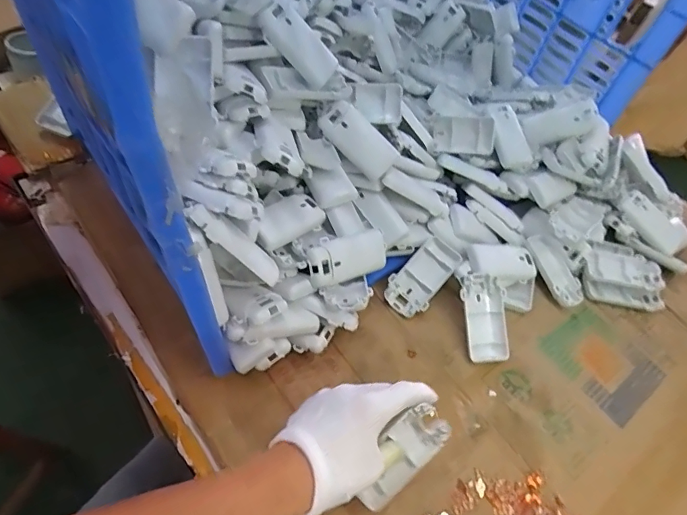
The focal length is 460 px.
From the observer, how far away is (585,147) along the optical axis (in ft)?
1.993

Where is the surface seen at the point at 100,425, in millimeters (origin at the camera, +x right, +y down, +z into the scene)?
(-529, 364, 1002)

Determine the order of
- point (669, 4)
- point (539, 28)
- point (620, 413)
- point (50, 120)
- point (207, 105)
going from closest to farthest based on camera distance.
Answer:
point (207, 105) < point (620, 413) < point (669, 4) < point (50, 120) < point (539, 28)

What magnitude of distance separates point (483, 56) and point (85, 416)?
1.041 metres

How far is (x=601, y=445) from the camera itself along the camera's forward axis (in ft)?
1.514

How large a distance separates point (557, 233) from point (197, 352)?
0.442 m

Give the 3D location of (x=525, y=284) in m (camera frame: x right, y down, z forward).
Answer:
(0.220, 0.032, 0.556)

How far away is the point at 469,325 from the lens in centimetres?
50.4

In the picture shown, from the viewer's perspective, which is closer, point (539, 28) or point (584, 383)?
point (584, 383)

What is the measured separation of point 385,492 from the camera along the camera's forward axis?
0.390m

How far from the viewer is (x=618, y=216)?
609 millimetres

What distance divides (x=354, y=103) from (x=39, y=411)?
91.3 centimetres

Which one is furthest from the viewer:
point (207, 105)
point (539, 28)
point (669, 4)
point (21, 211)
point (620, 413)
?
point (21, 211)

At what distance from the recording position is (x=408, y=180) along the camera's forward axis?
0.525 meters

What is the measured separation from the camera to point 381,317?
0.523 m

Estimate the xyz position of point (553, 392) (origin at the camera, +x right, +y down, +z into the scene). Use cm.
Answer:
(22.3, 14.4, 48.9)

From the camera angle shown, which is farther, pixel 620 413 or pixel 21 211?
pixel 21 211

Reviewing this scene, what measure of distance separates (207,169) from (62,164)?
34.0cm

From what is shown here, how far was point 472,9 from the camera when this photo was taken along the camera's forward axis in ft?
2.316

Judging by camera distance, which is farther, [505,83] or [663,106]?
[663,106]

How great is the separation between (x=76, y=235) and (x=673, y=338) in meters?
0.709

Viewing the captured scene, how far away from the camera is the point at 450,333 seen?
1.711 ft

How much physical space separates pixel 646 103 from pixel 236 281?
5.751 ft
